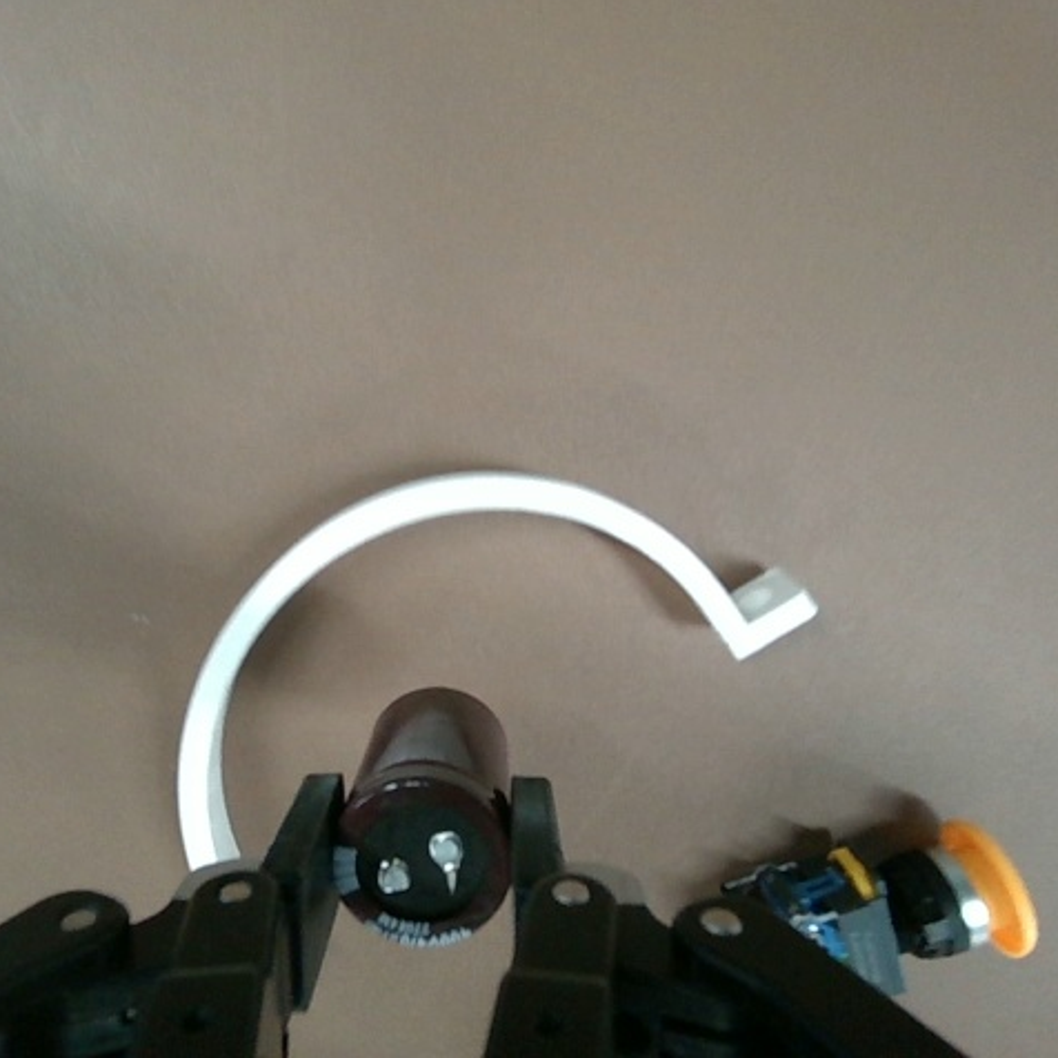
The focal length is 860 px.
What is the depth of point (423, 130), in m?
0.223
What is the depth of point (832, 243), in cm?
23.9
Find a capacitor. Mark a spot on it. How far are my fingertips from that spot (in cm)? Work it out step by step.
Where the fingertips would meet: at (424, 859), depth ~ 16.4 cm
Capacitor: at (423, 830), depth ~ 14.0 cm
Forward = object depth - fingertip depth = 14.0 - 16.4 = -2.4 cm
Right of the fingertips ~ 0.1 cm
Down from the fingertips ~ -1.4 cm
Total distance = sqrt(forward**2 + right**2 + down**2) = sqrt((-2.4)**2 + 0.1**2 + (-1.4)**2) = 2.8 cm
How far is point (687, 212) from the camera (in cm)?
23.3
